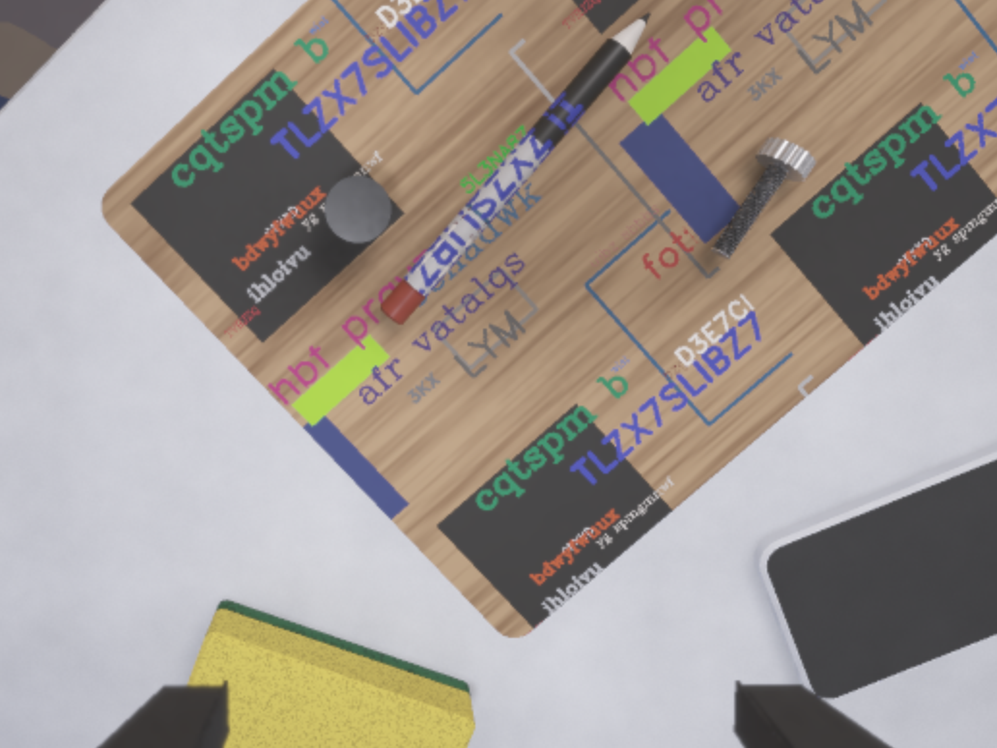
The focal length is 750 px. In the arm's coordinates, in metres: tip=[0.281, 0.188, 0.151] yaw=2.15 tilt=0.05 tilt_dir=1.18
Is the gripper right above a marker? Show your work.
Marker: pixel (512, 172)
Where the gripper would land: (421, 383)
Error right in the picture ≈ 0.033 m
Error up in the picture ≈ 0.081 m
Picture right, in the arm's axes = (cos(yaw), sin(yaw)) = (cos(2.15), sin(2.15)) = (-0.547, 0.837)
Picture up, in the arm's axes = (-sin(yaw), cos(yaw)) = (-0.837, -0.547)
Move = error right × picture right + error up × picture up = 0.033 × (-0.547, 0.837) + 0.081 × (-0.837, -0.547) = (-0.086, -0.017) m
Goal = tip + move = (0.281, 0.188) + (-0.086, -0.017) = (0.195, 0.171) m
Length of the move = √((-0.086)² + (-0.017)²) = 0.088 m
Lined up (within 0.02 m)? 0.088 ≥ 0.02, so no
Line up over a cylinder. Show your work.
Cylinder: pixel (358, 209)
Where the gripper would land: (421, 383)
Error right in the picture ≈ -0.023 m
Error up in the picture ≈ 0.069 m
Picture right, in the arm's axes = (cos(yaw), sin(yaw)) = (cos(2.15), sin(2.15)) = (-0.547, 0.837)
Picture up, in the arm's axes = (-sin(yaw), cos(yaw)) = (-0.837, -0.547)
Move = error right × picture right + error up × picture up = -0.023 × (-0.547, 0.837) + 0.069 × (-0.837, -0.547) = (-0.045, -0.057) m
Goal = tip + move = (0.281, 0.188) + (-0.045, -0.057) = (0.236, 0.131) m
Length of the move = √((-0.045)² + (-0.057)²) = 0.073 m
Lined up already (within 0.02 m)? 0.073 ≥ 0.02, so no
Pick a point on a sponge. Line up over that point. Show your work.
Sponge: pixel (325, 689)
Where the gripper would land: (421, 383)
Error right in the picture ≈ -0.037 m
Error up in the picture ≈ -0.110 m
Picture right, in the arm's axes = (cos(yaw), sin(yaw)) = (cos(2.15), sin(2.15)) = (-0.547, 0.837)
Picture up, in the arm's axes = (-sin(yaw), cos(yaw)) = (-0.837, -0.547)
Move = error right × picture right + error up × picture up = -0.037 × (-0.547, 0.837) + (-0.110) × (-0.837, -0.547) = (0.112, 0.029) m
Goal = tip + move = (0.281, 0.188) + (0.112, 0.029) = (0.393, 0.217) m
Length of the move = √(0.112² + 0.029²) = 0.116 m
Lined up already (within 0.02 m)? 0.116 ≥ 0.02, so no
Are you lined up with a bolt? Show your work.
Bolt: pixel (775, 167)
Where the gripper would land: (421, 383)
Error right in the picture ≈ 0.130 m
Error up in the picture ≈ 0.084 m
Picture right, in the arm's axes = (cos(yaw), sin(yaw)) = (cos(2.15), sin(2.15)) = (-0.547, 0.837)
Picture up, in the arm's axes = (-sin(yaw), cos(yaw)) = (-0.837, -0.547)
Move = error right × picture right + error up × picture up = 0.130 × (-0.547, 0.837) + 0.084 × (-0.837, -0.547) = (-0.141, 0.063) m
Goal = tip + move = (0.281, 0.188) + (-0.141, 0.063) = (0.140, 0.251) m
Length of the move = √((-0.141)² + 0.063²) = 0.154 m
Lined up (within 0.02 m)? 0.154 ≥ 0.02, so no
